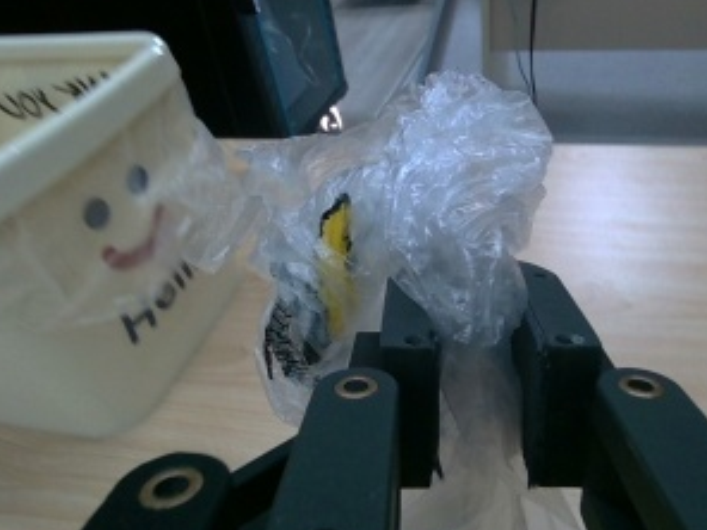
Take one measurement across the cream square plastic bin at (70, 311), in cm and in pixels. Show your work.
Real size: about 20.9 cm
Edges: (80, 37), (80, 433)
Size in pixels = 433 - 37 = 396 px
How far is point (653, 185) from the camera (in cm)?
38.2
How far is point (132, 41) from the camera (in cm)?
26.5
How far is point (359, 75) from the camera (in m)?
2.375
